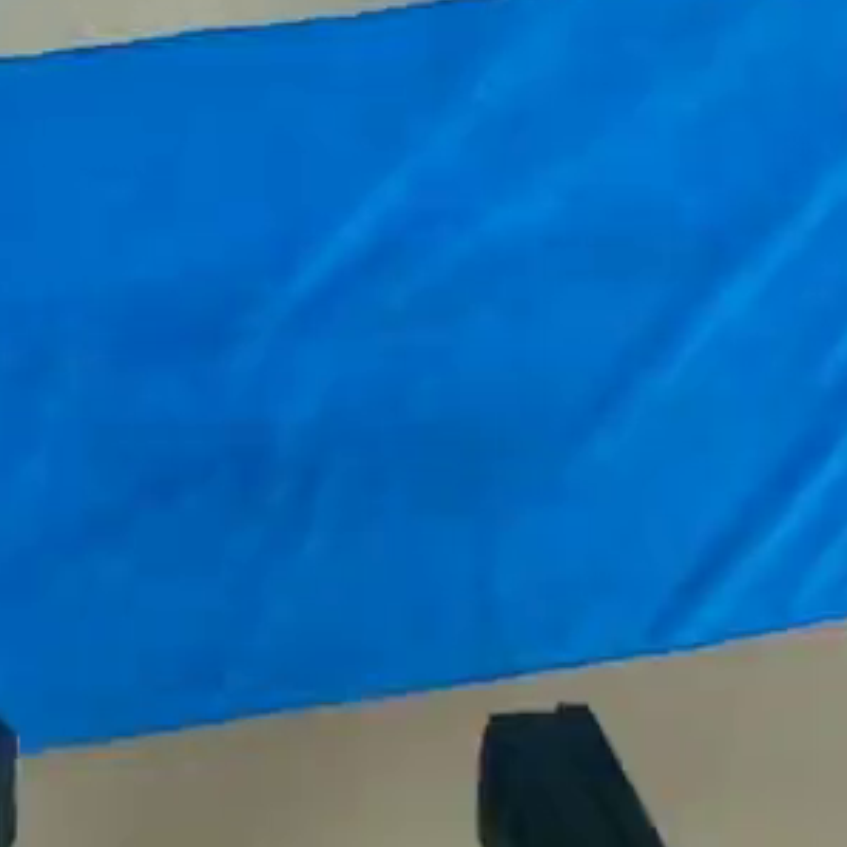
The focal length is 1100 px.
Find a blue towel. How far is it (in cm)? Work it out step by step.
Location: (211, 373)
Edges: (168, 40), (273, 709)
Span in the image = sqrt((273 - 168)^2 + (709 - 40)^2) = 677 px
Real span ≈ 33.9 cm
Distance = focal length * real span / span in the image = 1100 * 33.9 / 677 = 55.1 cm
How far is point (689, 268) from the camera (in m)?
0.535
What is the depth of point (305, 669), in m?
0.575
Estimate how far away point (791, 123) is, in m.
0.521
